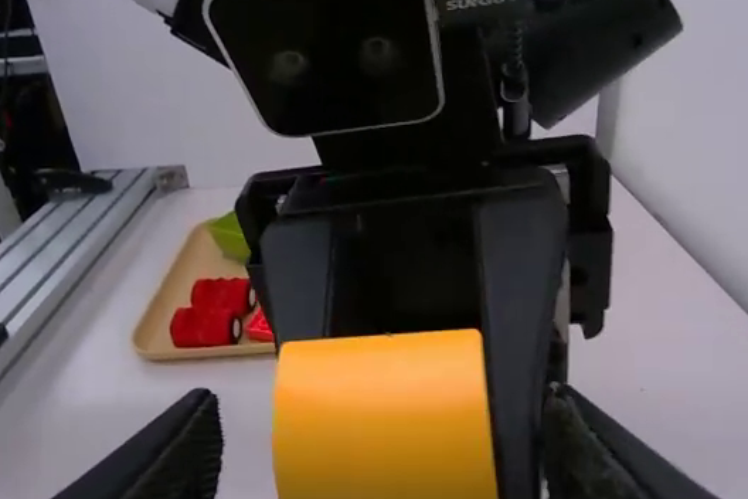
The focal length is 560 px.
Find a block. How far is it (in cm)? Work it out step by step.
Location: (384, 424)
Edge pixels: (274, 451), (490, 436)
Apparent size = √((490 − 274)² + (451 − 436)²) = 217 px
Actual size ≈ 3.2 cm
Distance = focal length × actual size ÷ apparent size = 560 × 3.2 ÷ 217 = 8.3 cm
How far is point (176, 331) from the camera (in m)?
0.511
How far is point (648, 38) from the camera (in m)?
0.184
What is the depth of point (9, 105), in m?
1.758
